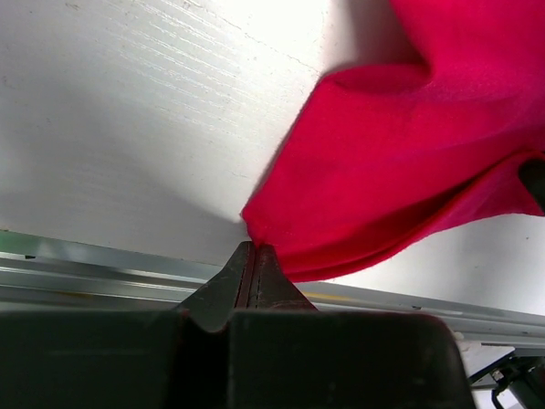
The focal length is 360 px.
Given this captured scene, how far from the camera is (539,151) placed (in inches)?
6.67

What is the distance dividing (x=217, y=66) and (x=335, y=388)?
3.69 inches

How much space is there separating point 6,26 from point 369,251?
0.489 feet

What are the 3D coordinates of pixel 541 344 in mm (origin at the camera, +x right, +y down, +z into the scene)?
(344, 179, 451)

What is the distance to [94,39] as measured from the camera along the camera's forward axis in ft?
0.291

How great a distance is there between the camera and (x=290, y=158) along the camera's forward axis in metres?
0.132

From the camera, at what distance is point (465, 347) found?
345mm

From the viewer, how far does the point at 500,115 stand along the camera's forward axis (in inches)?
5.54

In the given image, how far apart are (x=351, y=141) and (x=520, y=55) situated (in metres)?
0.069

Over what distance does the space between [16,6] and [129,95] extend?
0.030 meters

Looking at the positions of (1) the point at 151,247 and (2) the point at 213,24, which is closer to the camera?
(2) the point at 213,24

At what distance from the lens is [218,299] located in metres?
0.086

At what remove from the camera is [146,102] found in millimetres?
103

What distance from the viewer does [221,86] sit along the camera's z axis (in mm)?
107

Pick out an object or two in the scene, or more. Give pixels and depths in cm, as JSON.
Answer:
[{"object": "red cloth", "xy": [424, 144], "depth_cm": 14.1}]

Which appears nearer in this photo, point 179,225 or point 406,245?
point 179,225

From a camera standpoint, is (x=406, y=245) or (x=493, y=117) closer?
(x=493, y=117)

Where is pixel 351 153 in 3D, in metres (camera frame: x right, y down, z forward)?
(0.030, -0.019, 0.135)
